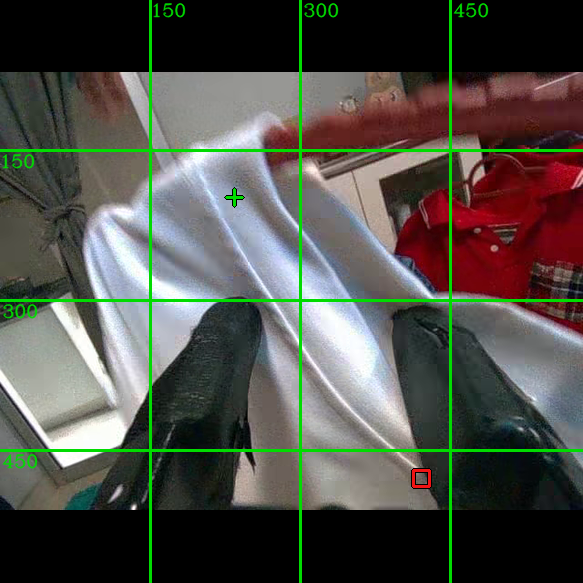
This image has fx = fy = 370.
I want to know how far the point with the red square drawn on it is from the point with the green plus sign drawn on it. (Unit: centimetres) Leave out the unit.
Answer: 8.0
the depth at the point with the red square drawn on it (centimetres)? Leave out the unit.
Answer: 8.3
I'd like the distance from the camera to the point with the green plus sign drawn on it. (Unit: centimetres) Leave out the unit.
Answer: 9.4
